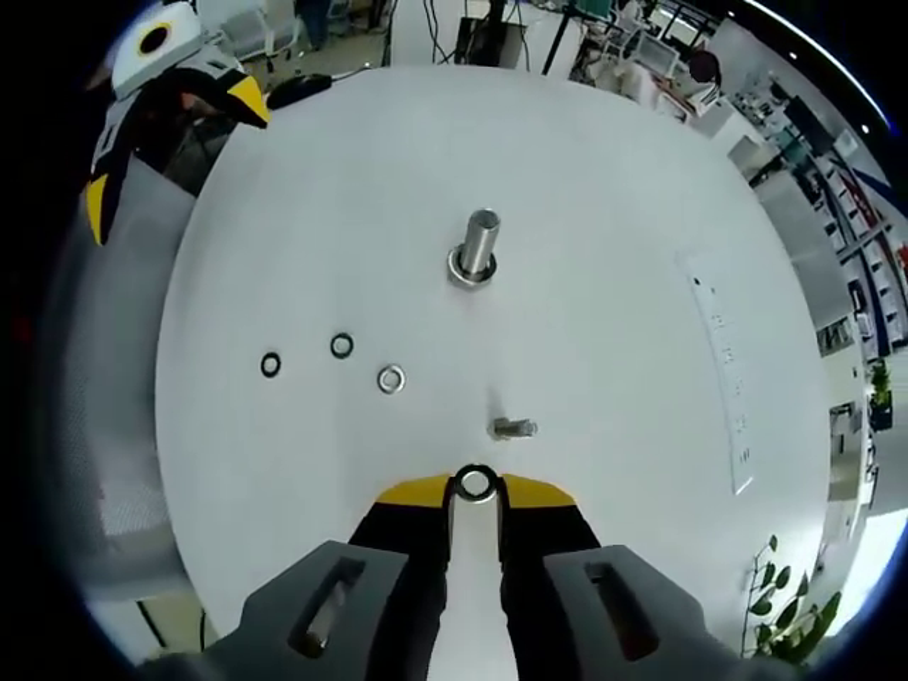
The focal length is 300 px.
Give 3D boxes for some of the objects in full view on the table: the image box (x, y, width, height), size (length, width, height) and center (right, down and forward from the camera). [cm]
- small metal bolt: [491, 419, 47, 21]; [1.2, 1.0, 6.0]; [3.1, 5.1, 16.7] cm
- large metal bolt: [447, 209, 54, 80]; [3.4, 2.6, 6.5]; [1.3, -5.6, 19.6] cm

